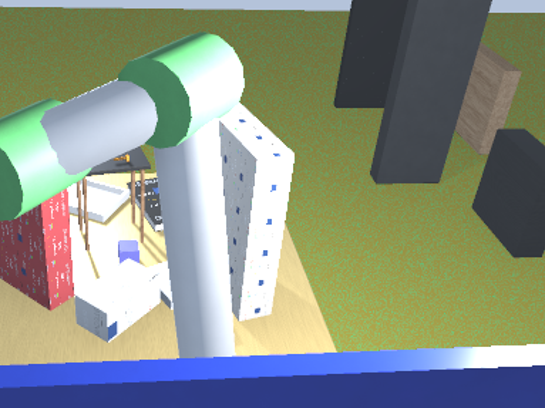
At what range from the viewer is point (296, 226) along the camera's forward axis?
2936mm

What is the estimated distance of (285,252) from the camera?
1299 millimetres

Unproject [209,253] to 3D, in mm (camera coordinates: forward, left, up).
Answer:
(659, 62, -49)

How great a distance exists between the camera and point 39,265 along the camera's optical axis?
1037 millimetres

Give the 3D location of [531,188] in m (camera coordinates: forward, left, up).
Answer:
(2.798, -0.996, 0.057)

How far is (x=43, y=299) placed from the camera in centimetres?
107.2

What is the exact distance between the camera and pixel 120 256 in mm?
1185

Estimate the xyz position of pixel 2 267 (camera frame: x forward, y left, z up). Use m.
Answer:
(1.109, 0.464, -0.110)

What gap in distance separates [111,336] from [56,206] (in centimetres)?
22.1

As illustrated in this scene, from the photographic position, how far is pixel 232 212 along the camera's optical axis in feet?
3.493

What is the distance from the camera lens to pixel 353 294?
258.1cm

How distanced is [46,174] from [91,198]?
852 millimetres

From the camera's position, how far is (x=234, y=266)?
3.589 ft

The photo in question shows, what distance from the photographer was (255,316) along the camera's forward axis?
1.124 meters

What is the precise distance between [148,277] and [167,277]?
0.075m
